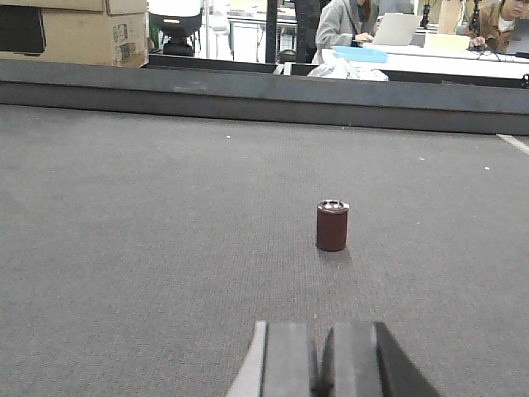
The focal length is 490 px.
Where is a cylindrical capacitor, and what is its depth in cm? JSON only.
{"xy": [332, 210], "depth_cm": 45.9}
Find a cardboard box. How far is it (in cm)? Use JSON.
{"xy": [96, 32], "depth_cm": 86.9}
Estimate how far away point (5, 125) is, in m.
0.762
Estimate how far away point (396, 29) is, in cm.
282.5
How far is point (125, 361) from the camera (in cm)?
32.5
